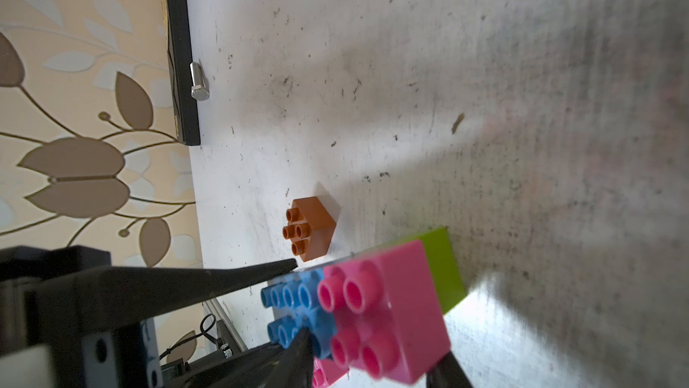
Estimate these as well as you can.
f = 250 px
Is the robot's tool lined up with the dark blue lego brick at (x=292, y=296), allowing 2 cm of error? Nope.
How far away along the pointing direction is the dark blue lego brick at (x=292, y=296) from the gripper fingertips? Close to 1.3 cm.
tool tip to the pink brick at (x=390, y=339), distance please That's about 2.8 cm.
